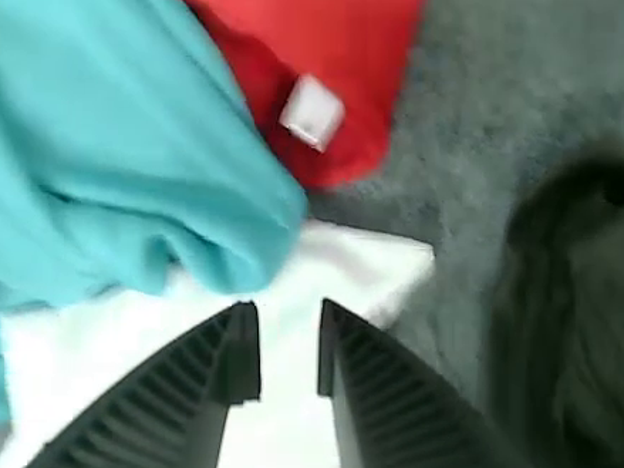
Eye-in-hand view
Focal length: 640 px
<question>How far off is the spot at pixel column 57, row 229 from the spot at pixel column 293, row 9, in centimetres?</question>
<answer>Around 7.3 centimetres.</answer>
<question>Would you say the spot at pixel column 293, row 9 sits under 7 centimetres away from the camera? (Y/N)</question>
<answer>N.</answer>
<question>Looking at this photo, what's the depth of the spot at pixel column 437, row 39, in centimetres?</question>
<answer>Around 19.5 centimetres.</answer>
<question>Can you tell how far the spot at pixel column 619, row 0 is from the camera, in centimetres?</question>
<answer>Around 19.4 centimetres.</answer>
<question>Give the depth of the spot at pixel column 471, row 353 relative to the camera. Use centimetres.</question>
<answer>Around 22.9 centimetres.</answer>
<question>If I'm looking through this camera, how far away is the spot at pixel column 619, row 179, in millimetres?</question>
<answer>Around 208 millimetres.</answer>
